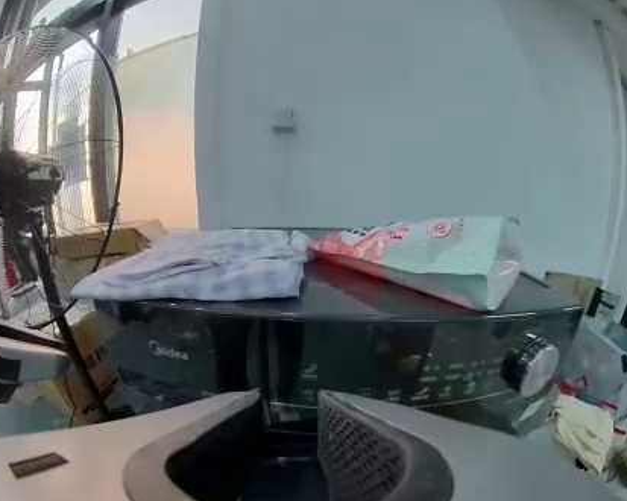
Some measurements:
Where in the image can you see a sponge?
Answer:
There isn't a sponge in this view.
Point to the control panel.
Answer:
(415, 340)
